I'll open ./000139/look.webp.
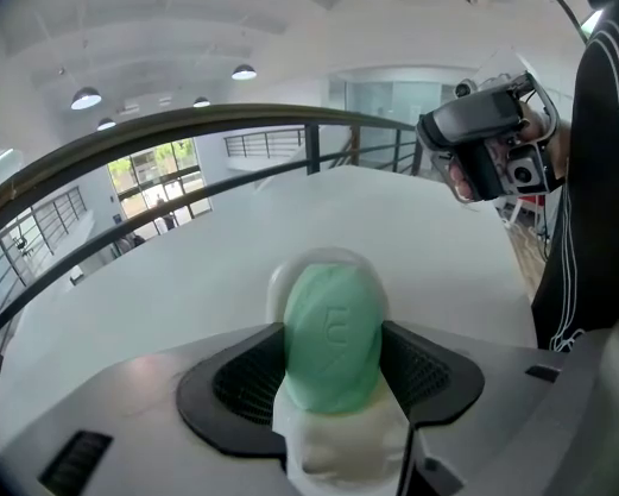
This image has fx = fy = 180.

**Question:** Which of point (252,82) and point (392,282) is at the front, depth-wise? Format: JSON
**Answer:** {"answer": "point (392,282)"}

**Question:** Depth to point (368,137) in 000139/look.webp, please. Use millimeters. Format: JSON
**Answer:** {"answer_mm": 4701}

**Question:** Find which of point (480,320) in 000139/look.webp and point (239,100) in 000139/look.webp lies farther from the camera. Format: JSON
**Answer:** {"answer": "point (239,100) in 000139/look.webp"}

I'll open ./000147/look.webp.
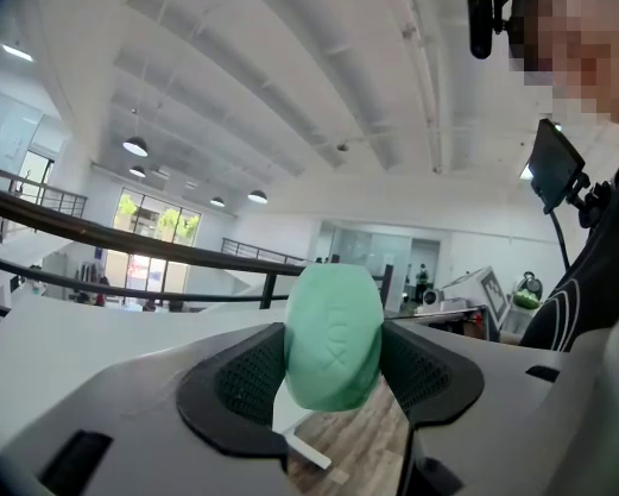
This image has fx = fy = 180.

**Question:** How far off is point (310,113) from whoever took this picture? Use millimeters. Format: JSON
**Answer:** {"answer_mm": 3191}

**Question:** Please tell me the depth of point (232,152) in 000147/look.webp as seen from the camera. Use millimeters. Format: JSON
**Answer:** {"answer_mm": 5213}

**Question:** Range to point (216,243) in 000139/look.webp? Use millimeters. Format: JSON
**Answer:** {"answer_mm": 330}

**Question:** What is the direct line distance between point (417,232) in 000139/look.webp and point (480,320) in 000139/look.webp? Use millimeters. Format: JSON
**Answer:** {"answer_mm": 195}

